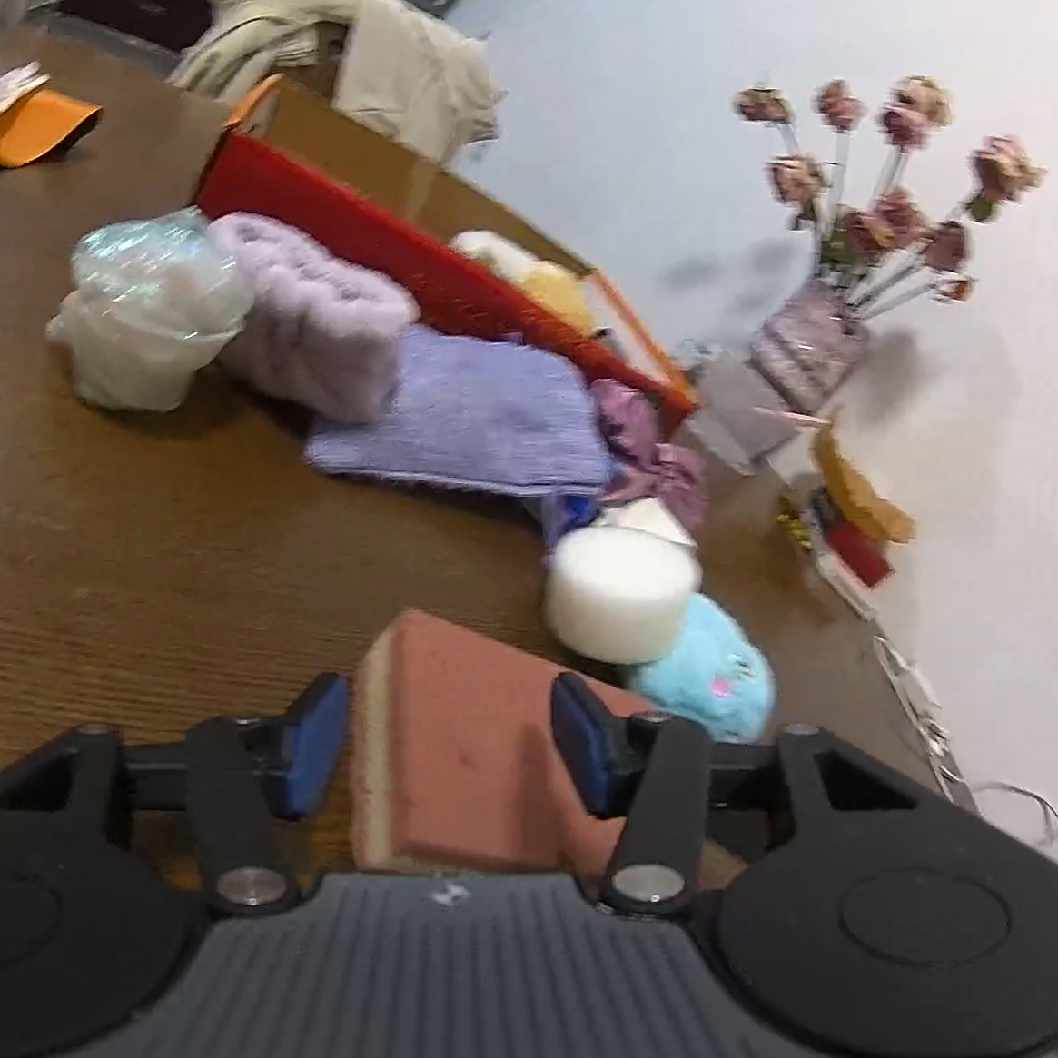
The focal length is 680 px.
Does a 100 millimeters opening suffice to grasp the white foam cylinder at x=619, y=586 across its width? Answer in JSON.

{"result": true}

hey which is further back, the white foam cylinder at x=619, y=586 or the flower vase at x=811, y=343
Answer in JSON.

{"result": "flower vase"}

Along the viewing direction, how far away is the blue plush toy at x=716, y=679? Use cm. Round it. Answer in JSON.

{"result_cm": 27}

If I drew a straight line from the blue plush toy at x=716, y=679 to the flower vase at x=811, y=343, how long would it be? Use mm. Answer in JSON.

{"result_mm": 687}

